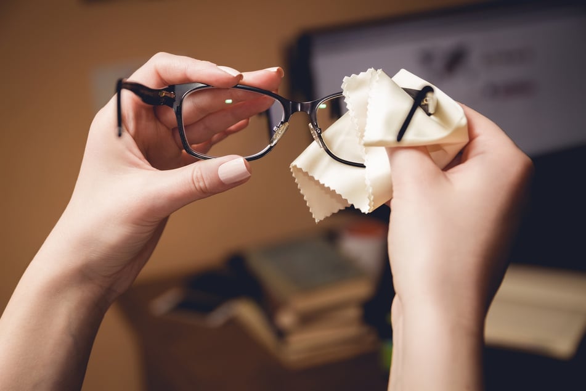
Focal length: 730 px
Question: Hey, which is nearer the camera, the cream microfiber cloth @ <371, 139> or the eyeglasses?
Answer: the cream microfiber cloth

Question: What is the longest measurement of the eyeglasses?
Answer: about 14.6 cm

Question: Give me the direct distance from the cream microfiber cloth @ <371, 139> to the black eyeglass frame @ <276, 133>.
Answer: about 6.6 cm

